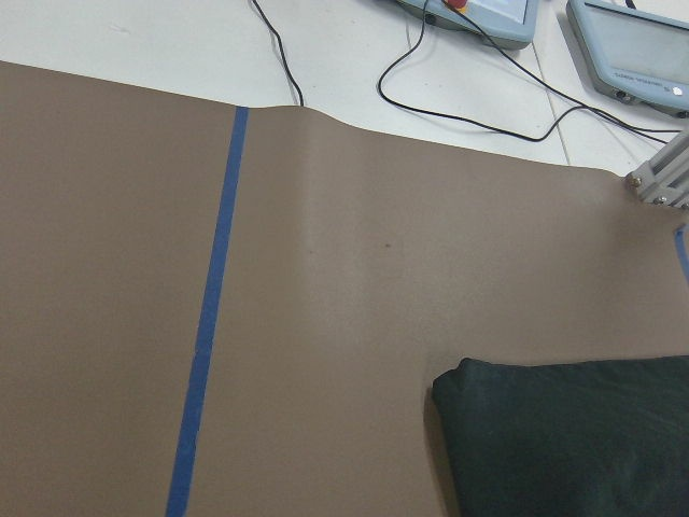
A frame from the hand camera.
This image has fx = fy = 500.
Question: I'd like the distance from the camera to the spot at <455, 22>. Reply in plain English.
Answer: 27.6 inches, roughly.

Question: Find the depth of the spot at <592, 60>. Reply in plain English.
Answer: I'd say 29.3 inches.

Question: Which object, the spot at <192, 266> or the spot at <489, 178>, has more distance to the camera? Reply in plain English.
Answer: The spot at <489, 178>, it's more distant.

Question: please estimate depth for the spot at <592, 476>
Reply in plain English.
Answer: Around 12.5 inches.

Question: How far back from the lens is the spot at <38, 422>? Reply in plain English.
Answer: Depth: 10.3 inches.

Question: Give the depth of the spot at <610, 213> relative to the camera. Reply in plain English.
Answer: 17.8 inches.

